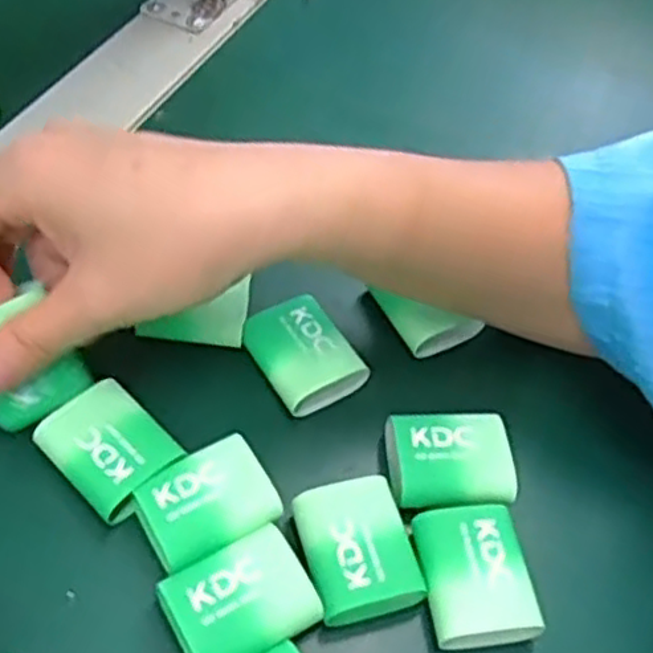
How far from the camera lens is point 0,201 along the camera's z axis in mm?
255

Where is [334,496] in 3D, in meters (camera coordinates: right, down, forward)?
(0.003, 0.057, 0.280)

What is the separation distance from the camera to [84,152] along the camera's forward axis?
0.829 feet

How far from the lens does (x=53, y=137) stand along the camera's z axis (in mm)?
260

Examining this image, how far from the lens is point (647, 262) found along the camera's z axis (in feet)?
0.919

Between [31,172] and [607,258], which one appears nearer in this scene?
[31,172]

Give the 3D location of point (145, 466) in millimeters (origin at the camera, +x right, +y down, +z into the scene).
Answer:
(-61, 47, 278)

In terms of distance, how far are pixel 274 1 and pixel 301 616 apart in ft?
1.206

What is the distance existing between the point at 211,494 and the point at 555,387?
14.4 centimetres

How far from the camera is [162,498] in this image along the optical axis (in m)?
0.272

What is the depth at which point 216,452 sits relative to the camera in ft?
0.938

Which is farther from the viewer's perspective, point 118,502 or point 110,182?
point 118,502

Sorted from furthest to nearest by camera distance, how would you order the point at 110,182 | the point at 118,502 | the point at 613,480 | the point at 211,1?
the point at 211,1, the point at 613,480, the point at 118,502, the point at 110,182

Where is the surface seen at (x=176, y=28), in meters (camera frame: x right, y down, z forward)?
(-0.083, -0.165, 0.456)

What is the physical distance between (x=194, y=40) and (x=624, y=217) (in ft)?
0.892

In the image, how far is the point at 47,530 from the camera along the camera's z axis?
0.276 meters

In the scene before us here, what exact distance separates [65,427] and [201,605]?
0.078m

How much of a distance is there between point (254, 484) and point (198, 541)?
0.027 metres

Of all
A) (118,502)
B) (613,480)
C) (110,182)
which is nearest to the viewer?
(110,182)

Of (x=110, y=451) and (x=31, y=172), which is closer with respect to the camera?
(x=31, y=172)

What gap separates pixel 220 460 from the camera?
0.931 feet

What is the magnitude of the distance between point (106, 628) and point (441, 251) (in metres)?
0.163

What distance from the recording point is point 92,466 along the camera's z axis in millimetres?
277
